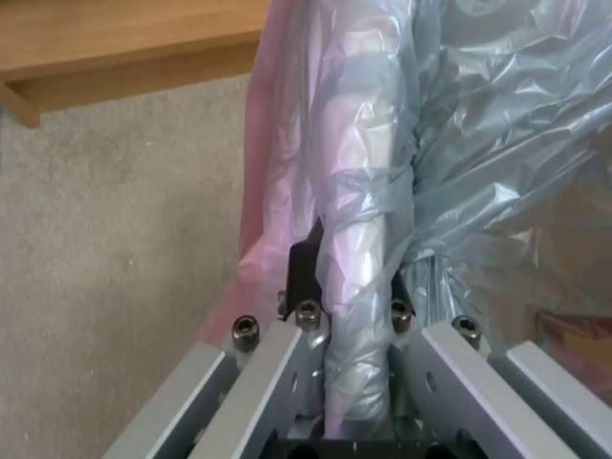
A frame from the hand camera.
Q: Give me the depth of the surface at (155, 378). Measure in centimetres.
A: About 33 centimetres.
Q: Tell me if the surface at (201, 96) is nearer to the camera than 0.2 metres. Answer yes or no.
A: No.
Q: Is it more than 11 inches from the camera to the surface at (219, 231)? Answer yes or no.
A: Yes.
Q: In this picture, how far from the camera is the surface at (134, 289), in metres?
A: About 0.35 metres.
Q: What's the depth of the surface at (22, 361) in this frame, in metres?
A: About 0.32 metres.
